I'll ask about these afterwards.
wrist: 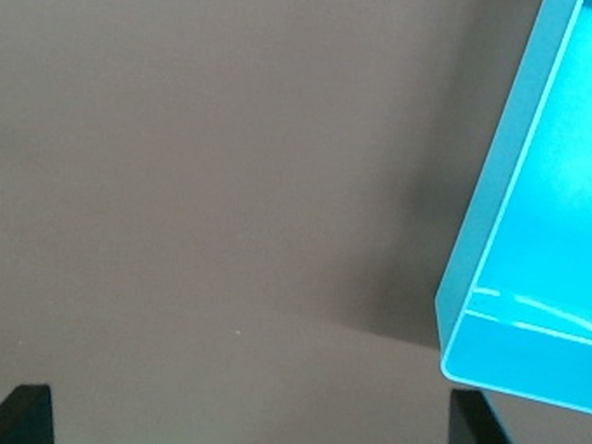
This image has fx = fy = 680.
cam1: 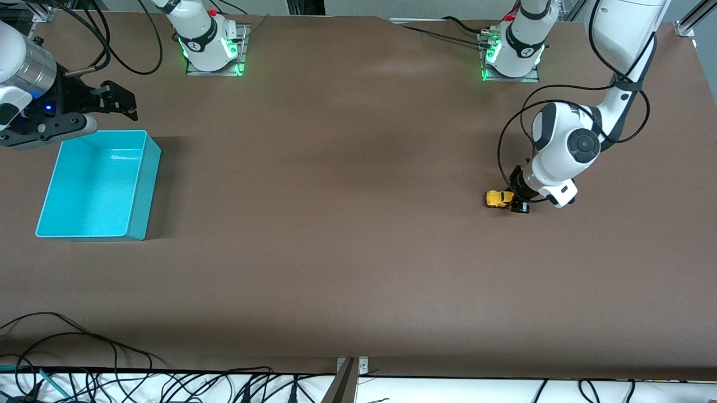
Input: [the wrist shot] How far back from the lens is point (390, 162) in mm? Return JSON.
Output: {"result_mm": 583}
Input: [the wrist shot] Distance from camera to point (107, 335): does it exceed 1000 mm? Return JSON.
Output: {"result": false}
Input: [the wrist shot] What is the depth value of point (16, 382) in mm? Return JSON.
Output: {"result_mm": 678}
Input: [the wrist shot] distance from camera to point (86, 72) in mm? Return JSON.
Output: {"result_mm": 562}
